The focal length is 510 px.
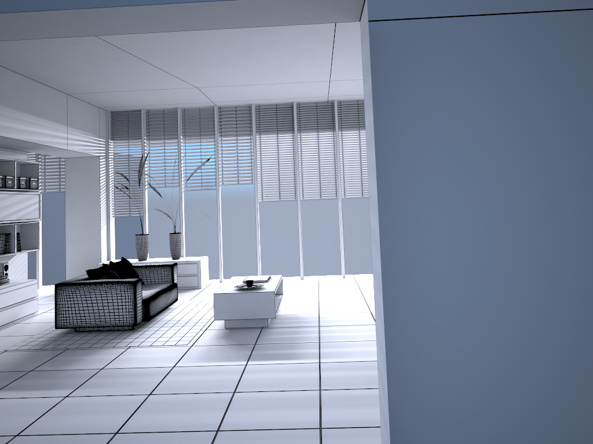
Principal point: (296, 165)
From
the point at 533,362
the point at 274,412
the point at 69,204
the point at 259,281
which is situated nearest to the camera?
the point at 533,362

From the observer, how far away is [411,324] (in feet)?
8.12

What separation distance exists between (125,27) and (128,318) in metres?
3.80

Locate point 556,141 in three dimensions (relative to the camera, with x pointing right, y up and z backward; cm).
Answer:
(128, 12, -251)

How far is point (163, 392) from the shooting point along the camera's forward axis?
3.64 metres

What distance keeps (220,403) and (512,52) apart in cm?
281

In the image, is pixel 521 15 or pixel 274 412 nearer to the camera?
pixel 521 15

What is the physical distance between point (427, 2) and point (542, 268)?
143 cm

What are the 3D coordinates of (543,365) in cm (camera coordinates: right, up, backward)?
(118, -96, -244)

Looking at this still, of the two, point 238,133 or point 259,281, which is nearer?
point 259,281

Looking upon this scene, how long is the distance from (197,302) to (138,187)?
2.90m

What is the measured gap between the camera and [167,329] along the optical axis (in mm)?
5512

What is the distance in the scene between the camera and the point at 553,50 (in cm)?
254

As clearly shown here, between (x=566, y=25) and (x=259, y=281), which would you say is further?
(x=259, y=281)

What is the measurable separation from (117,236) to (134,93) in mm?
12892

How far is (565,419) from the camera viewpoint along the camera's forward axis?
2.42 m

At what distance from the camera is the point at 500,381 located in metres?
2.44

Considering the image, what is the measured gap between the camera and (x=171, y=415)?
3.23 meters

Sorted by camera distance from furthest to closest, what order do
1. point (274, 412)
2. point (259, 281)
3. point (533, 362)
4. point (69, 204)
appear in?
1. point (69, 204)
2. point (259, 281)
3. point (274, 412)
4. point (533, 362)

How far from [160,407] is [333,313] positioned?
2937 millimetres

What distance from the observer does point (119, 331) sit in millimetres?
5495

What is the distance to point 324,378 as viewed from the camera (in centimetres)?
379

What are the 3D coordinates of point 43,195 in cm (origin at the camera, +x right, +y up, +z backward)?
(-767, -90, -1544)
